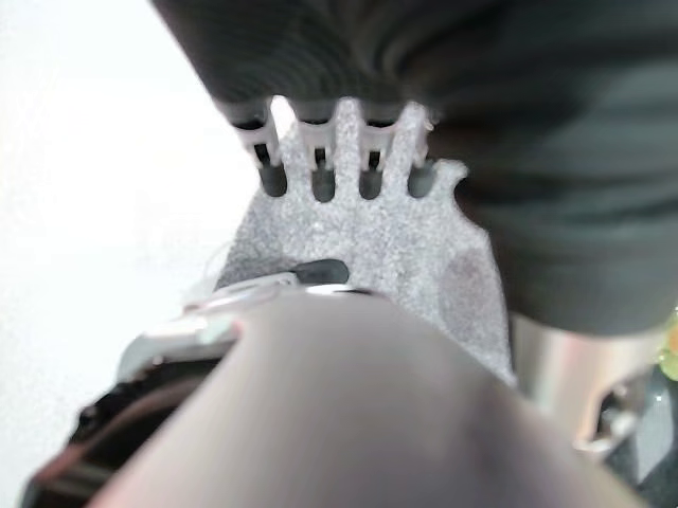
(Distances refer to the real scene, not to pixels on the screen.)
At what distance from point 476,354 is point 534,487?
0.682 meters

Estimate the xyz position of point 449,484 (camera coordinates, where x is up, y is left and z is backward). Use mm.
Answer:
(-45, -22, -71)

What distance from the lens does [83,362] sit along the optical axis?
647 mm

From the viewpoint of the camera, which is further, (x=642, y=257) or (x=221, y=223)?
(x=221, y=223)

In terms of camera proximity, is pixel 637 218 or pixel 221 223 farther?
pixel 221 223

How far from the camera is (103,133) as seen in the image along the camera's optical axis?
66.6 cm

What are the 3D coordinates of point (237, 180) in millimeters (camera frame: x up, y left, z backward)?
(192, 223, -683)

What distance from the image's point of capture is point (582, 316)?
0.080m

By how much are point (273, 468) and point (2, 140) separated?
0.933 metres

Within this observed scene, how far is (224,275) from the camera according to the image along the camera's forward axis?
0.669 meters

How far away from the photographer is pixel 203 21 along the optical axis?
0.063 m

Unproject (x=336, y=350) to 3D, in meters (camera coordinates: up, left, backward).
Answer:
(-0.031, 0.004, -0.135)

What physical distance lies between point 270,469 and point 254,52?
90mm

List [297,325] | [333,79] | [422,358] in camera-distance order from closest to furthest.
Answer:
[333,79], [422,358], [297,325]

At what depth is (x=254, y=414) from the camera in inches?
3.69

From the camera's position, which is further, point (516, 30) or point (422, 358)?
point (422, 358)

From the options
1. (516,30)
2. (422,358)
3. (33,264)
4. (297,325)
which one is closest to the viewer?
(516,30)

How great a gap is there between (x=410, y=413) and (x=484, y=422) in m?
0.021

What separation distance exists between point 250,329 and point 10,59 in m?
0.926

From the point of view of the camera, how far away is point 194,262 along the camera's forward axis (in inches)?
26.40

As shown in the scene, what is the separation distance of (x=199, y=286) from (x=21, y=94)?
523 millimetres

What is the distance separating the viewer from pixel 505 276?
0.079 m

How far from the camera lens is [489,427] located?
9.3 cm
